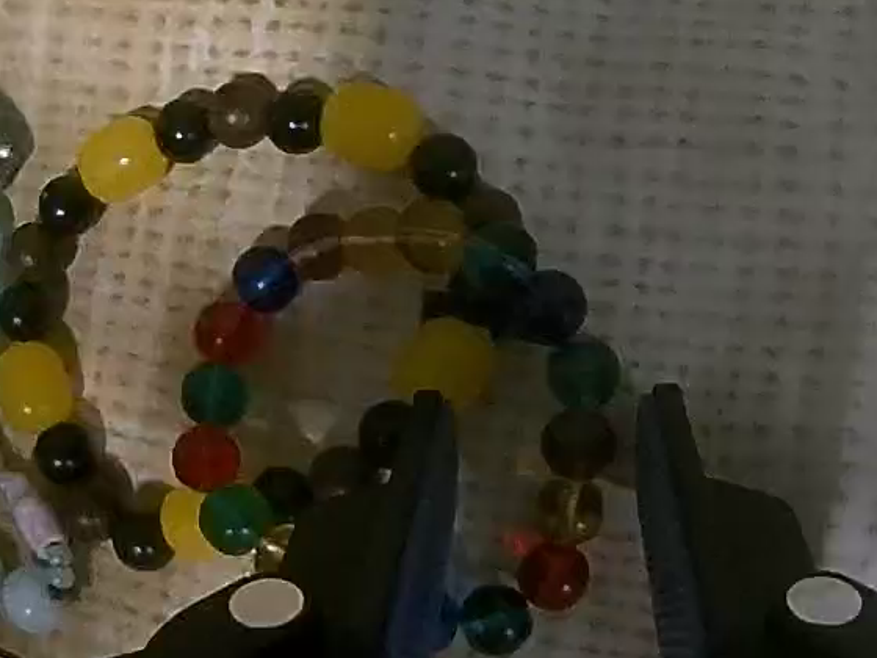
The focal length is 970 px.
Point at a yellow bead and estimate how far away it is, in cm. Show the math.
Location: (368, 119)
Opposite edges: (326, 105), (414, 144)
Apparent size = sqrt((414 - 326)^2 + (144 - 105)^2) = 96 px
Real size ≈ 1.4 cm
Depth = focal length * real size / apparent size = 970 * 1.4 / 96 = 14.1 cm
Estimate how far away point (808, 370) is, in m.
0.122
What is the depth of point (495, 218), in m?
0.131
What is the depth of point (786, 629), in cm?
7.3
